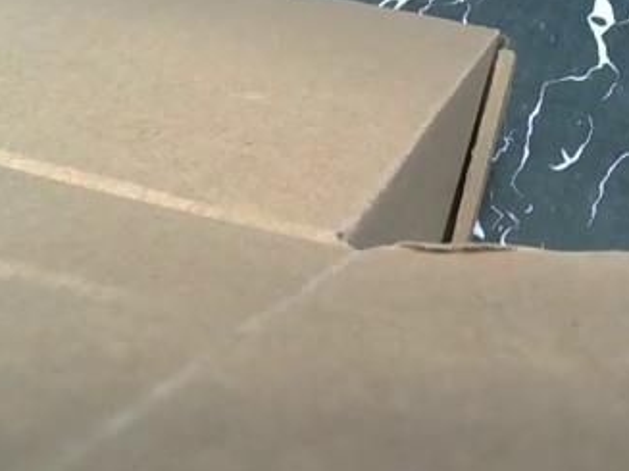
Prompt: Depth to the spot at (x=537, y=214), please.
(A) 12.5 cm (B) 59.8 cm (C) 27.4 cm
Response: C

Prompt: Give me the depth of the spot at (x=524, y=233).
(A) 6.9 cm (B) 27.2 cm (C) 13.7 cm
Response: B

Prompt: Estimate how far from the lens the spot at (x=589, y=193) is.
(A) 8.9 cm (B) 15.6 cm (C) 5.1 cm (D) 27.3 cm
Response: D

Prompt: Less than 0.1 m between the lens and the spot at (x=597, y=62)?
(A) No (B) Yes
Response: A

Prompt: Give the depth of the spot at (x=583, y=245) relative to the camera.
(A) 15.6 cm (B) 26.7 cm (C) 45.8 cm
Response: B

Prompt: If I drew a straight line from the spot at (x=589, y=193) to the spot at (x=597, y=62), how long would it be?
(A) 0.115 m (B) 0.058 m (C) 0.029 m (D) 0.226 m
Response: B

